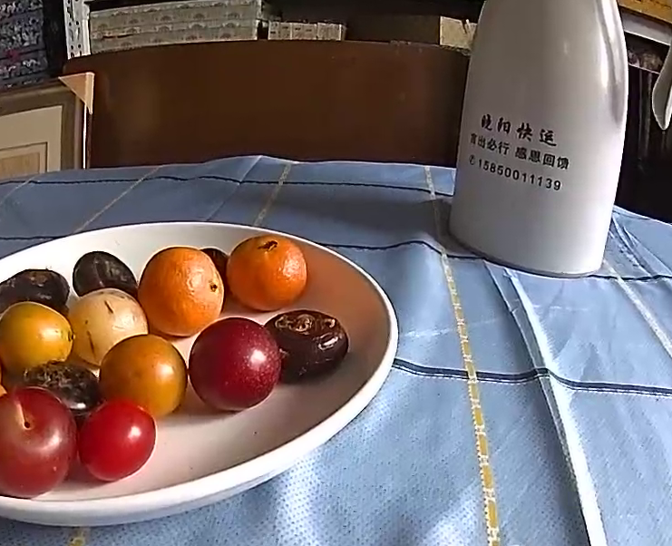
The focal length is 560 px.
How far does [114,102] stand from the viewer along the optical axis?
1174 mm

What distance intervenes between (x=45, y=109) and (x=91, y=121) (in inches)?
4.46

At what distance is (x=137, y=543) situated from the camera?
174mm

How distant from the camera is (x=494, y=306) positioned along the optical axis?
36.2 cm

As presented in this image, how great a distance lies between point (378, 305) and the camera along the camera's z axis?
0.277 meters

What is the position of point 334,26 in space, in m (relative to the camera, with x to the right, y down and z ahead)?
(0.010, -0.563, 1.183)

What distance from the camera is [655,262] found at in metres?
0.459

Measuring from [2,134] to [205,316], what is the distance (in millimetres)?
1163

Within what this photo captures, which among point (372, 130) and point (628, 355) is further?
point (372, 130)

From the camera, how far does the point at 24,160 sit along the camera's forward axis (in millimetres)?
1139

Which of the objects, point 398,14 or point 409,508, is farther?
point 398,14

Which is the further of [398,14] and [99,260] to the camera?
[398,14]

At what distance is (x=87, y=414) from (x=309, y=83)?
1075 mm

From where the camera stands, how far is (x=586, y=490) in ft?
0.690

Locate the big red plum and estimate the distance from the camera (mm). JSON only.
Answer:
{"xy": [24, 441], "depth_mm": 160}

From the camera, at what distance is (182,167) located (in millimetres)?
636

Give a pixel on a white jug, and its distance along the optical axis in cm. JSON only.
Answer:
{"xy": [545, 126], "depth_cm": 38.5}

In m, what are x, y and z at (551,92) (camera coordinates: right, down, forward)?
(0.160, -0.139, 0.380)

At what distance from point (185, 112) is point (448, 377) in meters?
1.066
